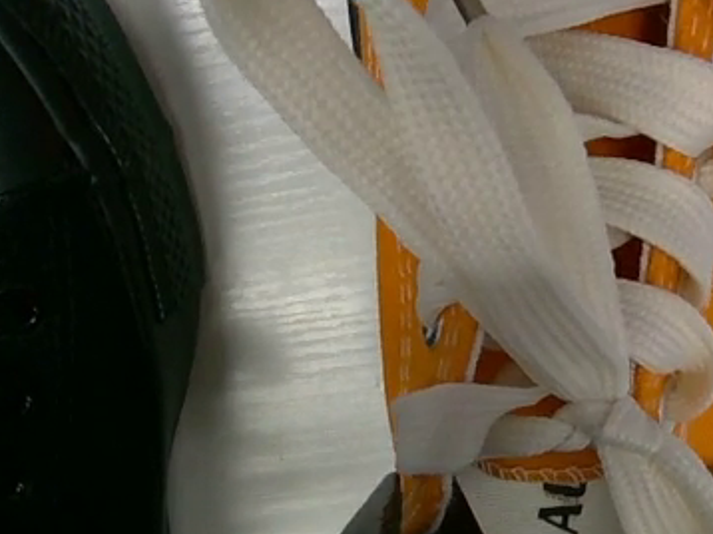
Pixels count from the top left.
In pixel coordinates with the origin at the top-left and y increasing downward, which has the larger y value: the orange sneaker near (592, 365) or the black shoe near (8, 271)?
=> the orange sneaker
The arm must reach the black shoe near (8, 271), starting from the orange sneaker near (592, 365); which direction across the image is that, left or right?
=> left
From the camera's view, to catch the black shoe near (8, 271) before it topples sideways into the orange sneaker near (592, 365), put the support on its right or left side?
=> right
